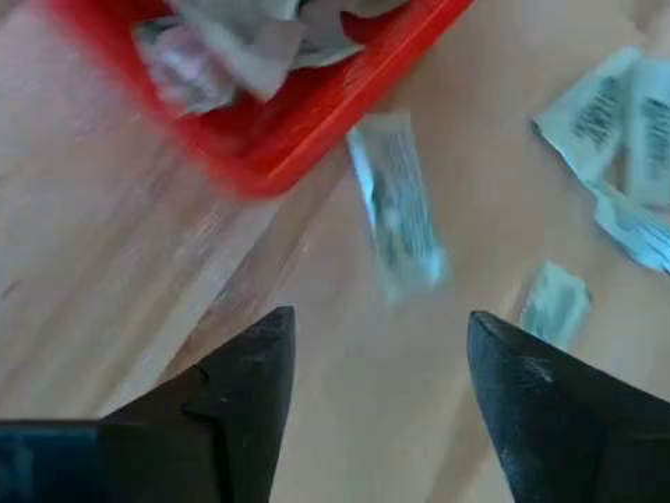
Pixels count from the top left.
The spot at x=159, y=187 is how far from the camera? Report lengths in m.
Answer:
0.134
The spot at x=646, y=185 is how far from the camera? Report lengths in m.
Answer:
0.194
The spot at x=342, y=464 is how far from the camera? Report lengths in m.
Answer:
0.150
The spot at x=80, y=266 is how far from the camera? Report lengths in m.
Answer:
0.126
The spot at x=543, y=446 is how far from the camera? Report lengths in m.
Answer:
0.072
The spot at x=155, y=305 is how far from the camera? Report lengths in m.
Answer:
0.132
